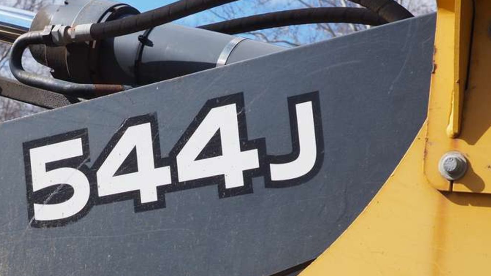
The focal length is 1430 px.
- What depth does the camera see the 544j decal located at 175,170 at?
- That's 193.0cm.
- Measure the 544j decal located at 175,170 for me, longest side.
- I make the 544j decal located at 175,170 about 40.7cm.
